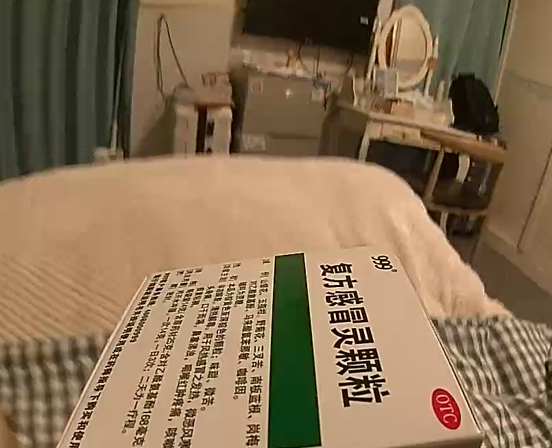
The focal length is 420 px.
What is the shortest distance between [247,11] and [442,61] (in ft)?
3.899

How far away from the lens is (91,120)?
2.090 metres

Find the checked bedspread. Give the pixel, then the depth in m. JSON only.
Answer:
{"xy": [535, 380], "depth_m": 0.416}

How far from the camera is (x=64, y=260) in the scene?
1.436 ft

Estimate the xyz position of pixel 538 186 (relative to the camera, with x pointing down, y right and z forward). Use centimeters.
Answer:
(-30.9, 153.4, 216.4)

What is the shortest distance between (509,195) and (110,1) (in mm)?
2532

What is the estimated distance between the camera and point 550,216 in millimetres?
2075

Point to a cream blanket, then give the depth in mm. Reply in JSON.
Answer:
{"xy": [90, 244], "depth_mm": 462}

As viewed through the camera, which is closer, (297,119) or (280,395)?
(280,395)

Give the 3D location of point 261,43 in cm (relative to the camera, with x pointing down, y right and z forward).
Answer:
(-98.6, -7.7, 213.5)

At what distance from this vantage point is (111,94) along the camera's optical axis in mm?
2056

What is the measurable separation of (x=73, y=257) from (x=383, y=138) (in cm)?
185.9

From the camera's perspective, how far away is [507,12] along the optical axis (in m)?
2.283

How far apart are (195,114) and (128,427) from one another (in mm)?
1846

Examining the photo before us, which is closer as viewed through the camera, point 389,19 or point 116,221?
point 116,221

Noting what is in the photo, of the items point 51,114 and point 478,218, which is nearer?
point 51,114

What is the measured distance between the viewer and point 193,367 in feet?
0.250

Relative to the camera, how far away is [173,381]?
0.073 m

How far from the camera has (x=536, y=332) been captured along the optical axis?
1.612ft
